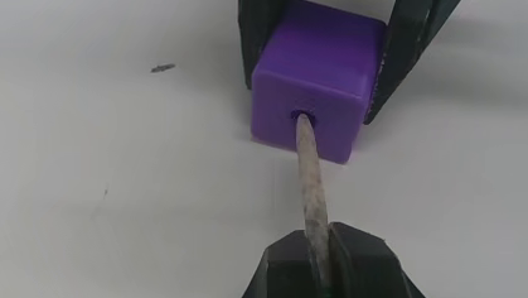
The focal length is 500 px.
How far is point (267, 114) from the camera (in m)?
0.132
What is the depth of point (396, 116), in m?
0.144
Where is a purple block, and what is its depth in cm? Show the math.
Position in the image: (318, 80)
Edges: (256, 64), (372, 95)
Apparent span = sqrt((372 - 256)^2 + (95 - 64)^2) = 120 px
Actual span: about 3.0 cm
Depth = focal length * actual span / apparent span = 500 * 3.0 / 120 = 12.5 cm
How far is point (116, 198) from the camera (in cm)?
13.3
